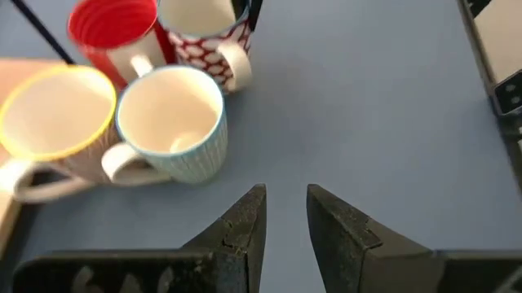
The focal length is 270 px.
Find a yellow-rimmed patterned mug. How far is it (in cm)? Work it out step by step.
Pixel: (59, 133)
Opposite edges: (60, 65), (60, 196)
Size in the image = 196 - 65 = 131 px
Physical size ≈ 11.7 cm
Depth = focal length · physical size / size in the image = 270 · 11.7 / 131 = 24.1 cm
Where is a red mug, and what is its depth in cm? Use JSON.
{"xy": [117, 32], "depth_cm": 27.5}
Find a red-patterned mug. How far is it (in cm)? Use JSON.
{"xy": [207, 25], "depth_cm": 27.2}
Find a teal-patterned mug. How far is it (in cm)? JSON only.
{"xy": [171, 116], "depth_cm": 25.4}
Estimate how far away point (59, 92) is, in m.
0.224
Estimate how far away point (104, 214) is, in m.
0.277
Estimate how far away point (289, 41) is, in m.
0.386
